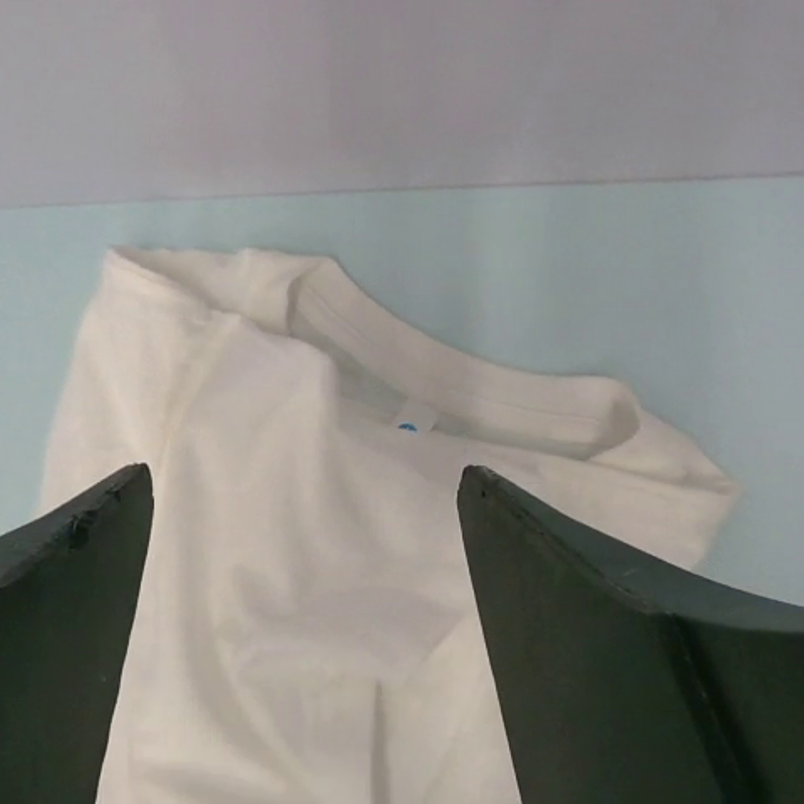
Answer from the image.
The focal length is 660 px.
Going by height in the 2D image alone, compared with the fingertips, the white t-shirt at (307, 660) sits lower.
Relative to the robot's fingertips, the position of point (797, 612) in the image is lower.
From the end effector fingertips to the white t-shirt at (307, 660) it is 5.4 in.
